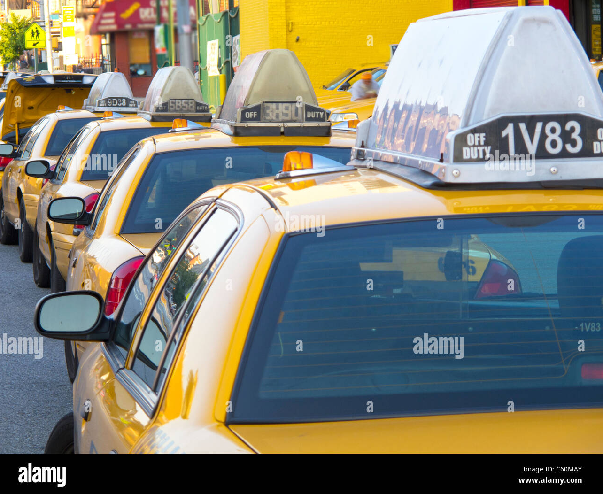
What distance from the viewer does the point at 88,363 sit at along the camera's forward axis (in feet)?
11.3

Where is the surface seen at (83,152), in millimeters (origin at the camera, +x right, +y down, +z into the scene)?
(-1822, -788, 7864)

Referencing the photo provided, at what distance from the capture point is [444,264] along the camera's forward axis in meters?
2.41

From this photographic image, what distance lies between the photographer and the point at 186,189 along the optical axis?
5315 millimetres

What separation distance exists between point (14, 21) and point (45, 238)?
49879 mm

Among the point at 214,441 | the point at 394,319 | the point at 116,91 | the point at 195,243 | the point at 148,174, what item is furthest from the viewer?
the point at 116,91

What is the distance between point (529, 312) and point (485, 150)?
437mm

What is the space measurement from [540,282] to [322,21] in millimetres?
22228

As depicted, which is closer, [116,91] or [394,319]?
[394,319]

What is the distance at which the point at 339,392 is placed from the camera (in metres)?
2.13

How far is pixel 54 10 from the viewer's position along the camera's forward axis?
6637 mm

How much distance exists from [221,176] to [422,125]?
8.80 ft

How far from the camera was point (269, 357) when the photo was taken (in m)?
2.10

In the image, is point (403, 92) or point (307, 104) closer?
point (403, 92)

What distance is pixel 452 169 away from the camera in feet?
7.95

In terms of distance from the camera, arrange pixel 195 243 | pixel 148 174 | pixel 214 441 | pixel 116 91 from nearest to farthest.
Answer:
1. pixel 214 441
2. pixel 195 243
3. pixel 148 174
4. pixel 116 91

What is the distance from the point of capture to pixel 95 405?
285 cm

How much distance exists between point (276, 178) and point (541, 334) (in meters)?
0.95

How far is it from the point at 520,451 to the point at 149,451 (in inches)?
30.8

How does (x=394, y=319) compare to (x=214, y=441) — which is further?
(x=394, y=319)

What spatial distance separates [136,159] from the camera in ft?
17.7

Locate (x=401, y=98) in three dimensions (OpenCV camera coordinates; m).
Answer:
(0.32, -0.48, 3.05)

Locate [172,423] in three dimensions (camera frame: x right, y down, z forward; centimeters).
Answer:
(-28, 39, 206)
